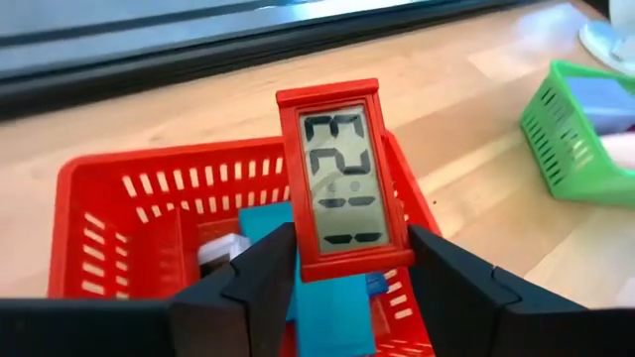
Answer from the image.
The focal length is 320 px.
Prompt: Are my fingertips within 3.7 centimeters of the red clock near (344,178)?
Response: Yes.

